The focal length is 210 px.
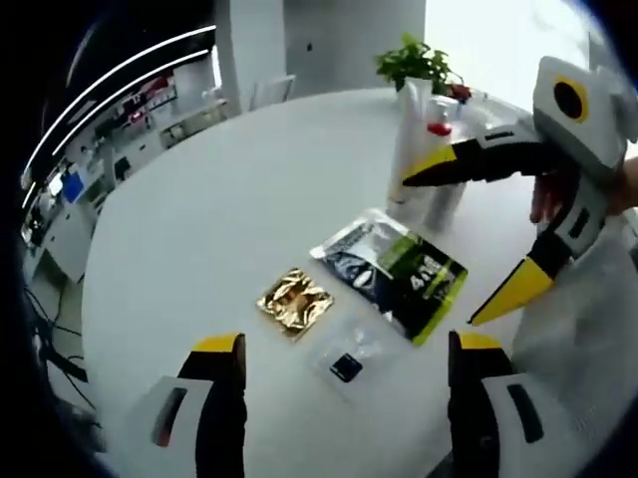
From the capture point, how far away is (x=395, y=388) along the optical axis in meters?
0.153

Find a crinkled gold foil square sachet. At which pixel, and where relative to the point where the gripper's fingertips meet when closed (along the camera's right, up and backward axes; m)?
(294, 301), offset (-0.044, -0.009, -0.090)

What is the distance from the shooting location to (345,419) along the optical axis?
13.6cm

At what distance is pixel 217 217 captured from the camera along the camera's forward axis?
305 mm

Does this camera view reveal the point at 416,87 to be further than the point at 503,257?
No

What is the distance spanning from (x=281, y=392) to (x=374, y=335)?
105 mm

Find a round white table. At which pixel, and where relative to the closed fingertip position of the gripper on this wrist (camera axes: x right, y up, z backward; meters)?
[229,199], offset (-0.192, 0.132, -0.211)

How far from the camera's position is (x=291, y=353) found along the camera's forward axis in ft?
0.584

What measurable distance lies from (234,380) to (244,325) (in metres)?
0.145

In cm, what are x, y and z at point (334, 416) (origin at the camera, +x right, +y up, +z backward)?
(-0.4, -14.8, -13.8)

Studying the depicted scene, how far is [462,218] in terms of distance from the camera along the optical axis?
0.292 metres

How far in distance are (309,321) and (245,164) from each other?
1.263ft

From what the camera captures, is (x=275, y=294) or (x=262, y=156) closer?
(x=275, y=294)

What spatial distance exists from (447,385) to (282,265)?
22.3 cm

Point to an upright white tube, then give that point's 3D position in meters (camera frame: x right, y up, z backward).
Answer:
(409, 139), at (0.074, 0.111, -0.195)

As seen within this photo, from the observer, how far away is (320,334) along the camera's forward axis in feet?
0.626

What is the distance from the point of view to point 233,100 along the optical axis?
6.140 ft

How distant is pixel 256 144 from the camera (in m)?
0.497

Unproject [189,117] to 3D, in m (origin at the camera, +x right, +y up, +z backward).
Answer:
(-1.526, 1.312, -1.452)

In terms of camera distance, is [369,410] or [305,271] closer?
[369,410]
